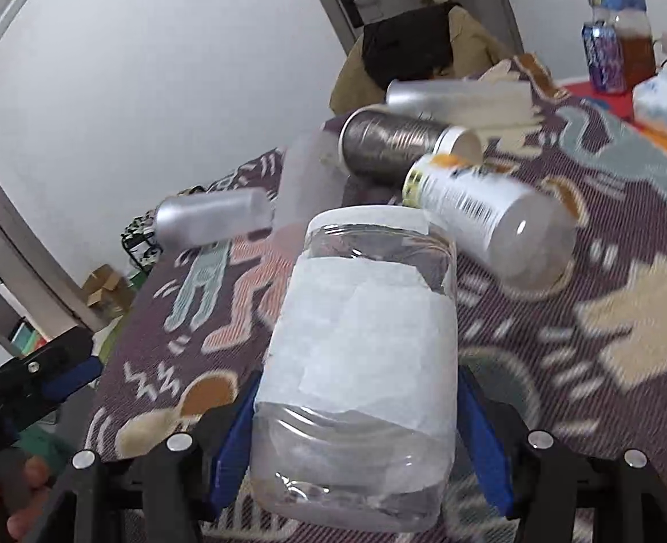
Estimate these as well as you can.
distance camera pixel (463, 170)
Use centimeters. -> 22.9 centimeters
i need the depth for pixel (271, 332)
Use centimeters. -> 29.0 centimeters
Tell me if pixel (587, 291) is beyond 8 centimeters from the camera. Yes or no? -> yes
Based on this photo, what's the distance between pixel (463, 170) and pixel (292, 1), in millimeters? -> 1656 millimeters
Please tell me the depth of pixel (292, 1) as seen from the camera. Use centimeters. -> 130.9 centimeters
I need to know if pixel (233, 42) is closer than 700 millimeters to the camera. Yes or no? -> no
